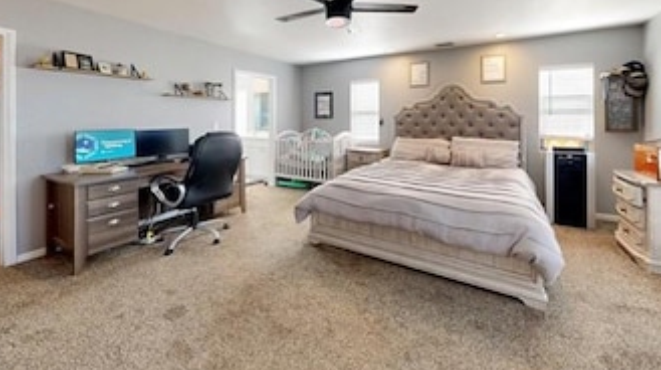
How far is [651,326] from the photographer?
2.15m

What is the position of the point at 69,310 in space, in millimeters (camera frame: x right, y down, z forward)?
(-1619, 723, 2748)

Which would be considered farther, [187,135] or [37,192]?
[187,135]

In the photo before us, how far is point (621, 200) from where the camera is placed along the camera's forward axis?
10.4 ft

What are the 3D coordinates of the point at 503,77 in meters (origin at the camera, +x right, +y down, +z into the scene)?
(2.36, -1.47, 4.36)

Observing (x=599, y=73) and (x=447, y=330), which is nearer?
(x=447, y=330)

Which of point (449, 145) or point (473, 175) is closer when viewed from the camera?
point (473, 175)

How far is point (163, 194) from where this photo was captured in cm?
373

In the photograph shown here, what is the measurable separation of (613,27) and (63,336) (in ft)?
18.2

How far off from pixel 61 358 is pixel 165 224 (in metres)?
2.20

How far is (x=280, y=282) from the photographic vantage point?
2.95 m

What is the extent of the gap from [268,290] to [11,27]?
9.97 feet

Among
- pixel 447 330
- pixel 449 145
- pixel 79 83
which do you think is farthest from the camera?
pixel 449 145

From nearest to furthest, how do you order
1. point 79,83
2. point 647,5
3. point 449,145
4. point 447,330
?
point 447,330, point 647,5, point 79,83, point 449,145

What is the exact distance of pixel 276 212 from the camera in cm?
483

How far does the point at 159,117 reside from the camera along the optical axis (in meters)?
4.39

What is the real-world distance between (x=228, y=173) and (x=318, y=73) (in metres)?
3.11

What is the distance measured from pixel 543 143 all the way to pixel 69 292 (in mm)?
4874

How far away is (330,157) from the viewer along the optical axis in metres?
5.80

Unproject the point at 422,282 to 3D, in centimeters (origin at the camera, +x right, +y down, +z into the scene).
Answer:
(74, 66, 283)

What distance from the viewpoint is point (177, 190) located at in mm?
3713

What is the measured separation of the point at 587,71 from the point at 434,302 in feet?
11.4

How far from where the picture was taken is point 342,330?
7.65ft
